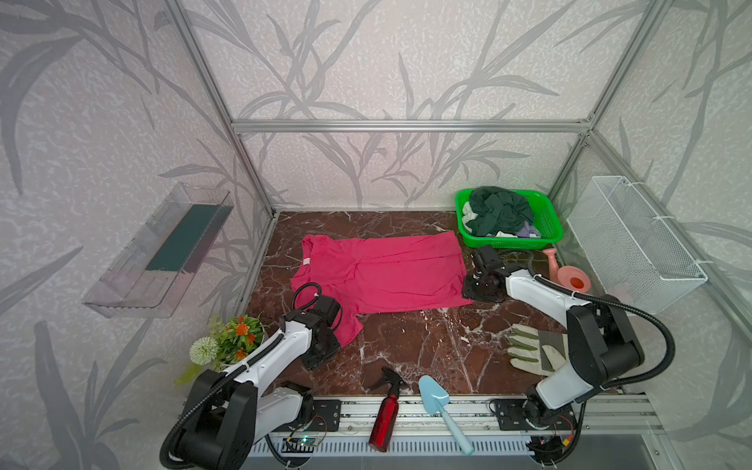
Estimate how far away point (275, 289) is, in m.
1.004
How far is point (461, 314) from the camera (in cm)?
93.8
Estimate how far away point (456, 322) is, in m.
0.922
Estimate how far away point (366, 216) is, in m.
1.227
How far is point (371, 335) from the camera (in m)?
0.893
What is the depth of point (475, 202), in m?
1.159
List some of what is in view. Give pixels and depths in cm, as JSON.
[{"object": "dark green t-shirt", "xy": [498, 209], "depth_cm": 106.5}, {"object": "white garment in basket", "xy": [469, 215], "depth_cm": 118.6}]
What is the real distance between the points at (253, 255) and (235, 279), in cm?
13.8
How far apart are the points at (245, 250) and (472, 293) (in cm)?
84.6
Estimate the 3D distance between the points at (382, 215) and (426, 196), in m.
0.206
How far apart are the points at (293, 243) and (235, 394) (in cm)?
76.8
